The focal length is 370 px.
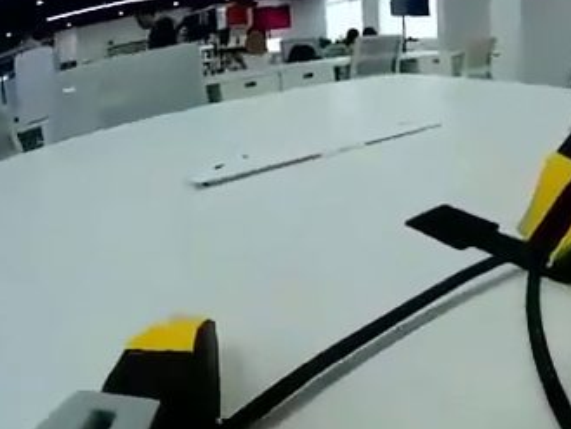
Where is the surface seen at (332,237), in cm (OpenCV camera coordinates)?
(2.6, 1.3, 20.8)

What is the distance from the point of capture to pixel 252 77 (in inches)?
87.57

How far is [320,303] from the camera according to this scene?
15.8cm

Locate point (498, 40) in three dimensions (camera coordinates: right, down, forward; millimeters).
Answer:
(2315, -1944, 3271)

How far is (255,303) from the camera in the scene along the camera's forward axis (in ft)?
0.54

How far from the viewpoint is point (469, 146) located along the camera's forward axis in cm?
31.1

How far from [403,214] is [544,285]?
10.2 centimetres

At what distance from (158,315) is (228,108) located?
0.64m

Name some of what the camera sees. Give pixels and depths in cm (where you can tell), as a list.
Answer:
- flat white strip [313,153]: 35.7 cm
- black charging cable [377,330]

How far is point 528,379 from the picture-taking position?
9.2 cm

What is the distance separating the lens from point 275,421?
106 mm

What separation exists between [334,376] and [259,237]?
0.375 feet

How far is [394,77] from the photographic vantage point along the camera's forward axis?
3.149 ft

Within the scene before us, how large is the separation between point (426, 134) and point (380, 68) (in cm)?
244.1

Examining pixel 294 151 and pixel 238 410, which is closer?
pixel 238 410

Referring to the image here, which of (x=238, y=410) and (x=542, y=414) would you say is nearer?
(x=542, y=414)

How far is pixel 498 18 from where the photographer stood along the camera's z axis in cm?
317.2

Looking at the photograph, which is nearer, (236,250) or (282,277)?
(282,277)
